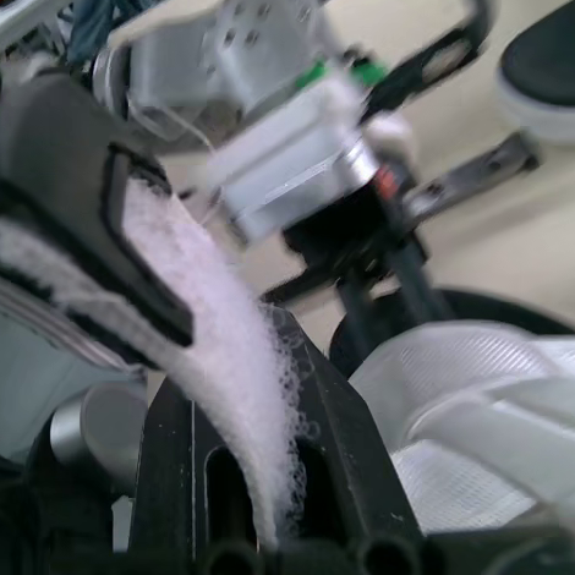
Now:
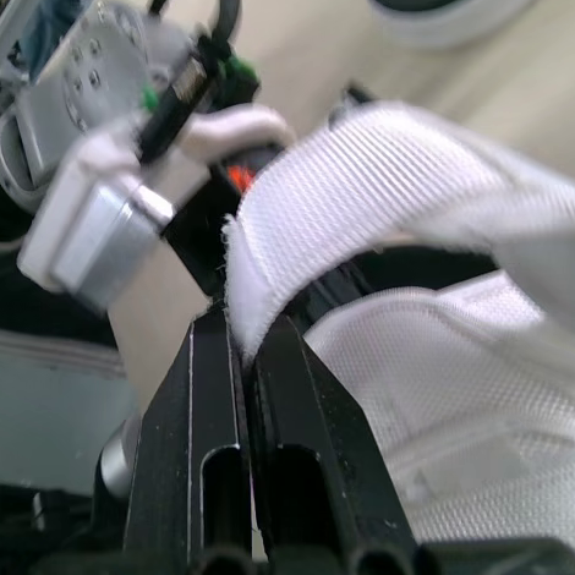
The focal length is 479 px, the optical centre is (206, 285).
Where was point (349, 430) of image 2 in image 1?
on the gripper
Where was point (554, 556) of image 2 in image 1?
on the gripper
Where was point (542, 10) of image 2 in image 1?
out of view
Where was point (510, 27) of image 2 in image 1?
out of view
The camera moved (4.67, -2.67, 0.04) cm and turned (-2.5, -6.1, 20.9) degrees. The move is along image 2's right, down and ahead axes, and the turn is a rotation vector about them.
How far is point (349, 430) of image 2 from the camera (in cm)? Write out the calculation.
Match in image 1: it moves with the camera, so can't triangulate
Depth by eye: about 6.3 cm
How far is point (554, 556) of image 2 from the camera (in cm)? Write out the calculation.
Match in image 1: it moves with the camera, so can't triangulate
Depth by eye: about 4.9 cm
